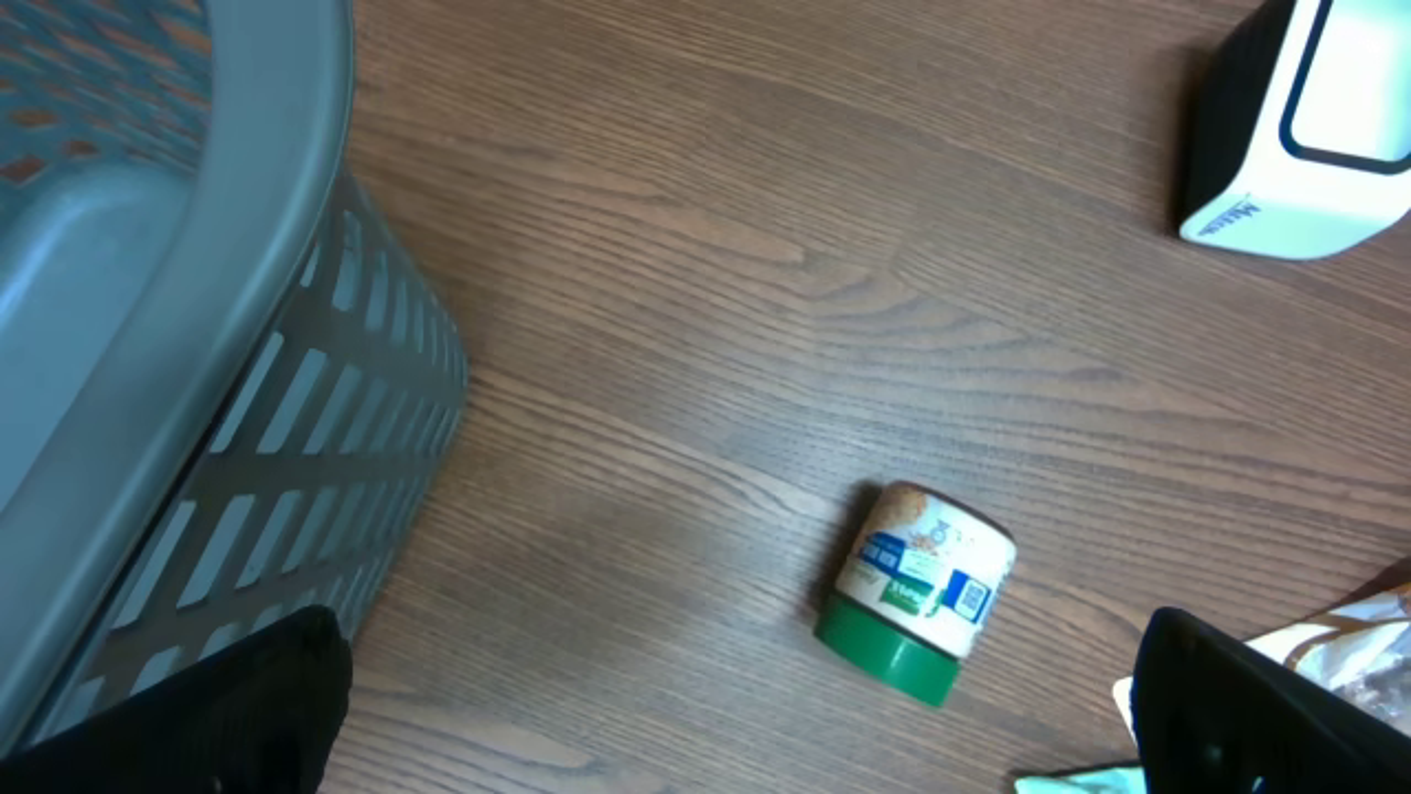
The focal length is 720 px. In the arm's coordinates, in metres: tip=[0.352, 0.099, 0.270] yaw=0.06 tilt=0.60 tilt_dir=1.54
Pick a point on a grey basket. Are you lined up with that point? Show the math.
Grey basket: at (232, 360)
Spot straight below the gripper: (670, 537)
Gap right in the picture ≈ -0.066 m
Gap up in the picture ≈ 0.038 m
Picture right, in the arm's axes = (cos(yaw), sin(yaw)) = (cos(0.06), sin(0.06)) = (0.998, 0.060)
Picture up, in the arm's axes = (-sin(yaw), cos(yaw)) = (-0.060, 0.998)
Move = gap right * picture right + gap up * picture up = -0.066 * (0.998, 0.060) + 0.038 * (-0.060, 0.998) = (-0.068, 0.034) m
New position = tip + move = (0.352, 0.099) + (-0.068, 0.034) = (0.284, 0.133) m
Length of the move = sqrt((-0.068)^2 + 0.034^2) = 0.076 m
Lined up (within 0.02 m)? 0.076 >= 0.02, so no
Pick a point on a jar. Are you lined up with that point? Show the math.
Jar: at (929, 565)
Spot straight below the gripper: (670, 537)
Gap right in the picture ≈ 0.110 m
Gap up in the picture ≈ -0.008 m
Picture right, in the arm's axes = (cos(yaw), sin(yaw)) = (cos(0.06), sin(0.06)) = (0.998, 0.060)
Picture up, in the arm's axes = (-sin(yaw), cos(yaw)) = (-0.060, 0.998)
Move = gap right * picture right + gap up * picture up = 0.110 * (0.998, 0.060) + (-0.008) * (-0.060, 0.998) = (0.110, -0.001) m
New position = tip + move = (0.352, 0.099) + (0.110, -0.001) = (0.462, 0.098) m
Length of the move = sqrt(0.110^2 + (-0.001)^2) = 0.110 m
Lined up (within 0.02 m)? 0.110 >= 0.02, so no
